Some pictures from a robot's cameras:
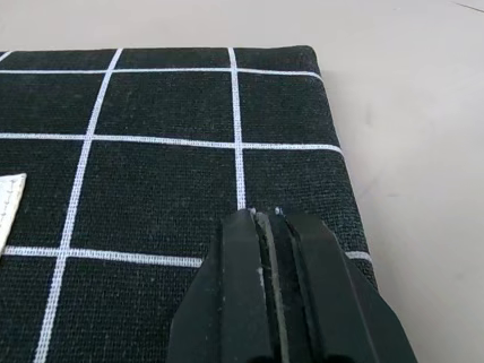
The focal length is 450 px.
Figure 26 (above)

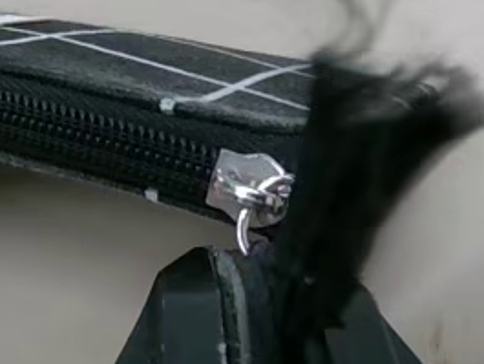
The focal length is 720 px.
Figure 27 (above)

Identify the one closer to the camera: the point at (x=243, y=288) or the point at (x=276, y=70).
point at (x=243, y=288)
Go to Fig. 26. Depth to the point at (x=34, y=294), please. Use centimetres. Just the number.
8.7
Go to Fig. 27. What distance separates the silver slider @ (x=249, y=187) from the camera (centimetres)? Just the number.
8.9
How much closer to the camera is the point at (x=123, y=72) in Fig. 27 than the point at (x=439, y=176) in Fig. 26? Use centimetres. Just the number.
2.3
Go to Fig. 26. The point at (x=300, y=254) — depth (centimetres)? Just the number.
7.3
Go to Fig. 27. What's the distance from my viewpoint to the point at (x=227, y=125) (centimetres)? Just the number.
9.4
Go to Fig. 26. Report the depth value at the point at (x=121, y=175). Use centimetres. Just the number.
11.1
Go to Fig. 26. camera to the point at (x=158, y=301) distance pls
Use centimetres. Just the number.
8.8
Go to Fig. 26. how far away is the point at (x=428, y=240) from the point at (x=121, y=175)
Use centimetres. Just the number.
8.3
